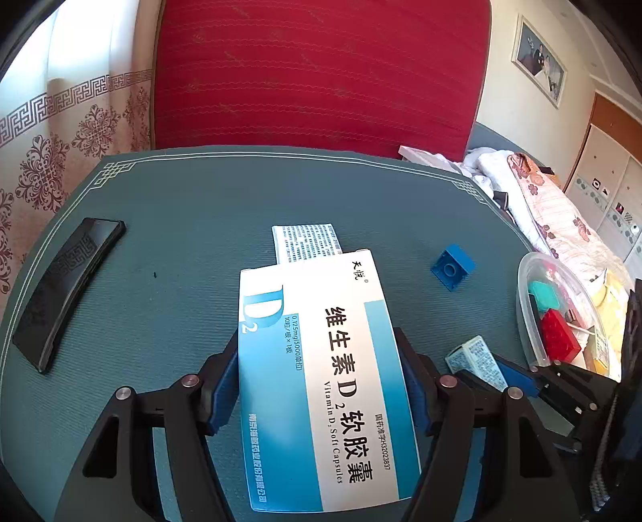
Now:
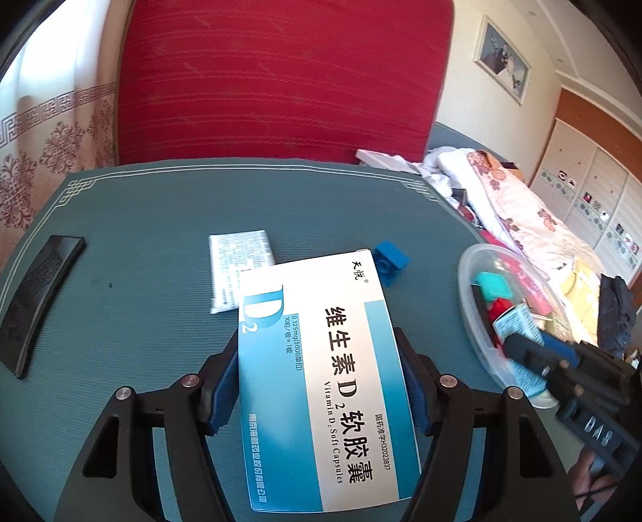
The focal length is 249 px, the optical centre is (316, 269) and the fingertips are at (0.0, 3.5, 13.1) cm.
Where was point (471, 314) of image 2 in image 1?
[529, 323]
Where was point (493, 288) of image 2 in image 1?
[544, 298]
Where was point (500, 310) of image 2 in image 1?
[551, 321]
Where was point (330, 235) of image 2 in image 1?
[393, 233]
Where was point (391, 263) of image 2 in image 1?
[460, 267]
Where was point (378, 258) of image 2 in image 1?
[446, 261]
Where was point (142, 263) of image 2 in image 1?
[190, 252]
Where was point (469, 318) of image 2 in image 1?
[527, 327]
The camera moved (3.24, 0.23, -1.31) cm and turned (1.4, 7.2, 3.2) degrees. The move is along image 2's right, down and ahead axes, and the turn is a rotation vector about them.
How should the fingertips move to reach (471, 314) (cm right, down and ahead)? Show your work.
Same point in image 1: (529, 323)
Lens distortion: too large to triangulate
Estimated depth ≈ 19.6 cm
Right of the camera ≈ 14.4 cm
Down from the camera ≈ 4.2 cm
Offset = (right, down, depth) − fingertips = (14.4, 4.2, 19.6) − (0.0, 3.5, 13.1) = (14.4, 0.7, 6.5) cm
Would the fingertips close on that exact spot? no
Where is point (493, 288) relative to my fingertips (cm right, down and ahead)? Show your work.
Same point in image 1: (544, 298)
Lens distortion: too large to triangulate
Estimated depth ≈ 24.9 cm
Right of the camera ≈ 21.8 cm
Down from the camera ≈ 2.4 cm
Offset = (right, down, depth) − fingertips = (21.8, 2.4, 24.9) − (0.0, 3.5, 13.1) = (21.8, -1.1, 11.8) cm
Would the fingertips close on that exact spot? no
